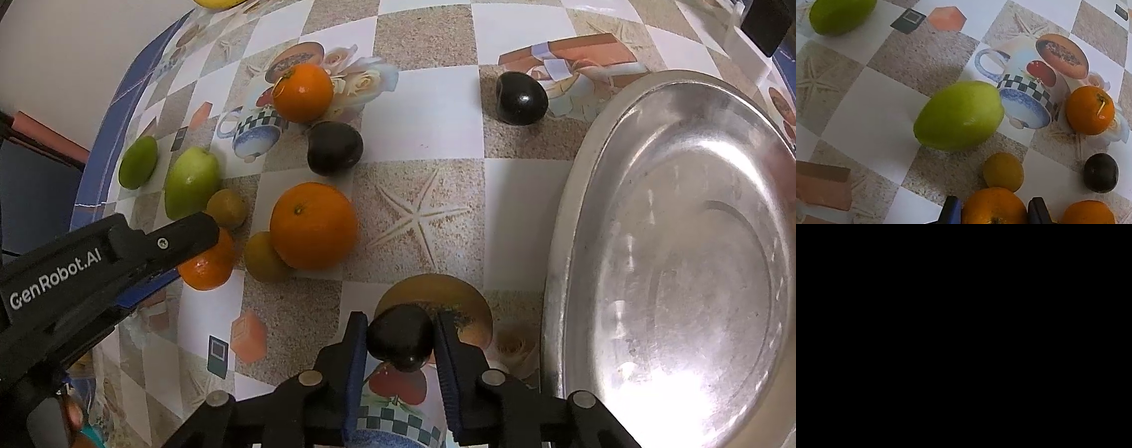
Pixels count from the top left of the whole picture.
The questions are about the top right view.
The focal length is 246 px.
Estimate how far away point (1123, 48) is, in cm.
22.7
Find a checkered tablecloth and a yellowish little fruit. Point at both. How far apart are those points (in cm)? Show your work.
Checkered tablecloth: pixel (915, 81), depth ~ 16.5 cm
Yellowish little fruit: pixel (1003, 172), depth ~ 14.4 cm
Offset across the image ~ 8.6 cm
Depth offset = 16.5 - 14.4 = 2.1 cm
Distance = sqrt(offset across the image**2 + depth offset**2) = sqrt(8.6**2 + 2.1**2) = 8.9 cm
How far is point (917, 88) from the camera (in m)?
0.16
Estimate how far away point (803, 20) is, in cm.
15.2
